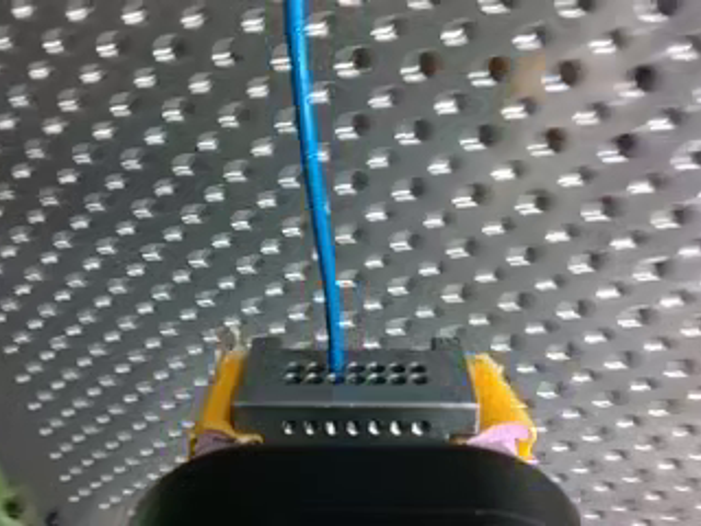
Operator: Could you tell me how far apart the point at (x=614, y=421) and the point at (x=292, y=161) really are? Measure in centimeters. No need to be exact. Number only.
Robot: 16
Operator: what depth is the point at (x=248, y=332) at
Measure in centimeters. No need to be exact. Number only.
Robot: 28
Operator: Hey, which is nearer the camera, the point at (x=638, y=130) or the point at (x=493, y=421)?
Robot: point at (x=493, y=421)
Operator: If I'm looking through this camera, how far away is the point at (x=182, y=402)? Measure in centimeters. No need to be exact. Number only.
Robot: 31
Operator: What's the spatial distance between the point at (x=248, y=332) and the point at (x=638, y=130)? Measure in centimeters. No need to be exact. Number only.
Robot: 17
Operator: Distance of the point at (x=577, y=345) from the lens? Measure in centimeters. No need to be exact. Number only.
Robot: 24
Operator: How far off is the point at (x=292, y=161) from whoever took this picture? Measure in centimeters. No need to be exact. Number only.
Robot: 22
